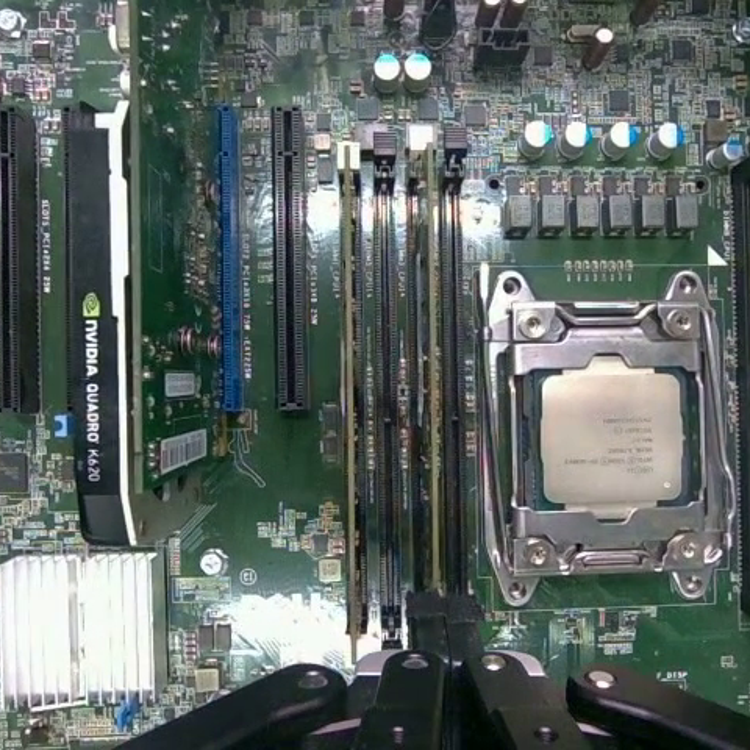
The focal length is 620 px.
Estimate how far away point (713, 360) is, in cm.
19.1
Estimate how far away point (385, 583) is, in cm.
18.8
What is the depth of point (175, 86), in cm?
14.0
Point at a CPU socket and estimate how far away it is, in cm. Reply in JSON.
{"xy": [608, 477], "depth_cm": 18.7}
